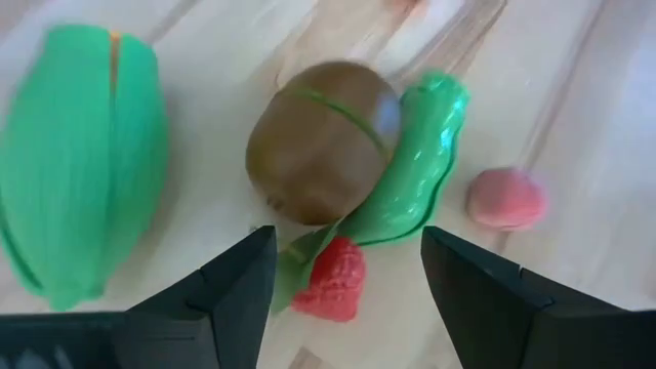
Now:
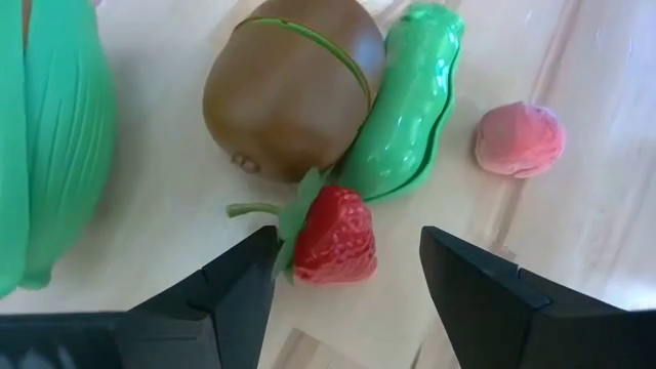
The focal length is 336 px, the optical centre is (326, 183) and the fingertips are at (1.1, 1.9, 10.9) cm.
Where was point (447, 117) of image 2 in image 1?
[448, 180]
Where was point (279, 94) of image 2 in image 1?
[311, 155]
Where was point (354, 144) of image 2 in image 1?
[368, 193]
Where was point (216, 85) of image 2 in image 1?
[259, 141]
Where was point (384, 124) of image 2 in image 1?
[396, 180]
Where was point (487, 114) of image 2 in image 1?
[482, 173]
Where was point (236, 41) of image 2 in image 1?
[276, 107]
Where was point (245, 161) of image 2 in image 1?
[279, 205]
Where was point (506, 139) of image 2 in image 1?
[496, 200]
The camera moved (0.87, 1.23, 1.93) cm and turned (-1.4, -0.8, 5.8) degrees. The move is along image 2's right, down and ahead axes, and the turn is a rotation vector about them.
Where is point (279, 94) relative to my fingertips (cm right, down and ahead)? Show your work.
In image 1: (311, 155)
Lens distortion: small
Corrected for the turn = (311, 155) rotated by (1.4, 0.8, -5.8) degrees = (312, 148)
Disparity in y = 148 - 94 = 54 px
Pixels from centre = 148 - 183 = -35 px
Depth = (focal length * move down - pixels from centre * move ahead) / disparity = (336 * 1.23 - (-35) * 1.93) / 54 = (413.28 - (-67.55)) / 54 = 480.83 / 54 = 8.9 cm
Right of the camera = (x - centre x) * depth / focal length = (279 - 326) * 8.9 / 336 = -1.2 cm
Down from the camera = (y - centre y) * depth / focal length = (94 - 183) * 8.9 / 336 = -2.4 cm
Offset = (right, down, depth) - fingertips = (-1.2, -2.4, 8.9) - (1.1, 1.9, 10.9) = (-2.3, -4.3, -2.0) cm
Between the fingers? no
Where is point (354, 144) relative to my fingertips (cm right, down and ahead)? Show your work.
In image 1: (368, 193)
Lens distortion: small
Corrected for the turn = (368, 193) rotated by (1.4, 0.8, -5.8) degrees = (373, 180)
Disparity in y = 180 - 144 = 36 px
Pixels from centre = 180 - 183 = -3 px
Depth = (focal length * move down - pixels from centre * move ahead) / disparity = (336 * 1.23 - (-3) * 1.93) / 36 = (413.28 - (-5.79)) / 36 = 419.07 / 36 = 11.6 cm
Right of the camera = (x - centre x) * depth / focal length = (354 - 326) * 11.6 / 336 = 1.0 cm
Down from the camera = (y - centre y) * depth / focal length = (144 - 183) * 11.6 / 336 = -1.3 cm
Offset = (right, down, depth) - fingertips = (1.0, -1.3, 11.6) - (1.1, 1.9, 10.9) = (-0.1, -3.2, 0.7) cm
Between the fingers? no
